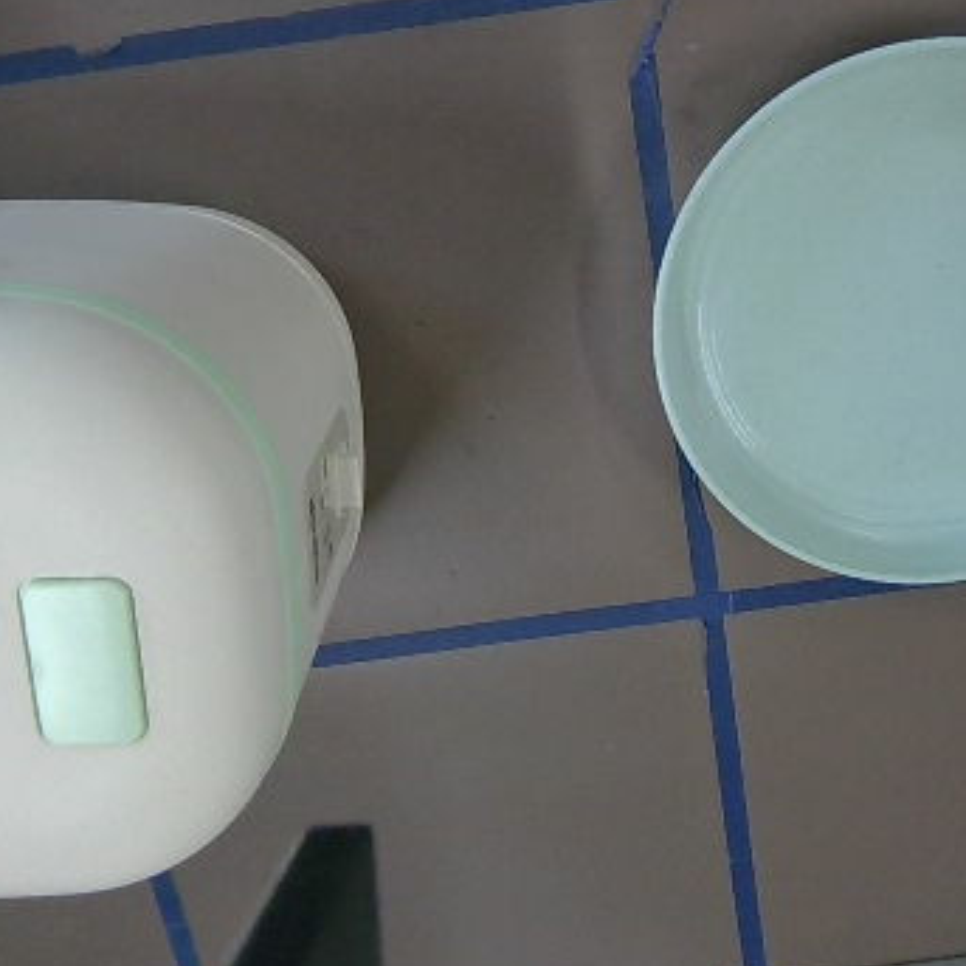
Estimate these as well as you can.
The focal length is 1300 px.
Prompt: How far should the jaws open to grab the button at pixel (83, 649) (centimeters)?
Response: The estimated width of the button at pixel (83, 649) is 2.6 cm.

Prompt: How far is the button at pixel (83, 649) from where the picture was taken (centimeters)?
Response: The depth of the button at pixel (83, 649) is 30.7 cm.

